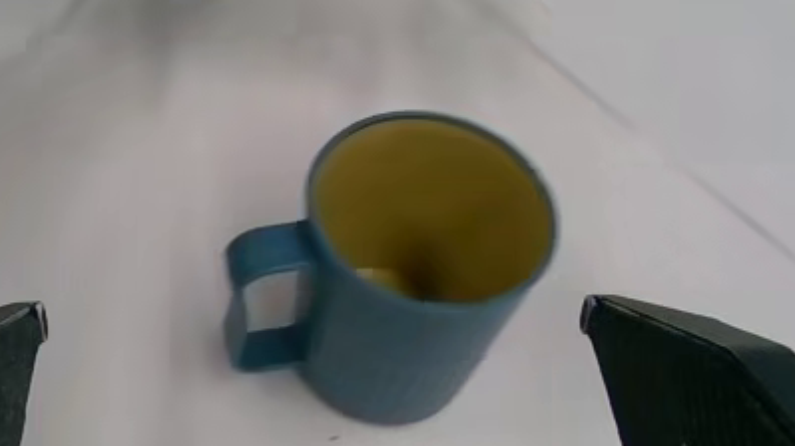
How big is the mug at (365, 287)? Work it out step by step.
Actual size ≈ 11.0 cm
Opposite edges: (303, 376), (480, 127)
Size in pixels = √((480 − 303)² + (376 − 127)²) = 305 px
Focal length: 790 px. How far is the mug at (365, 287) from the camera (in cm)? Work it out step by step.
Depth = focal length × actual size ÷ size in pixels = 790 × 11.0 ÷ 305 = 28.5 cm
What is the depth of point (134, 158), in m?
0.36
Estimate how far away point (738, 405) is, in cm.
7.3
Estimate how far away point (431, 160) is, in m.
0.27
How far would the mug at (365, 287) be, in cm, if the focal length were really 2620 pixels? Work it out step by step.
Depth = focal length × actual size ÷ size in pixels = 2620 × 11.0 ÷ 305 = 94.5 cm
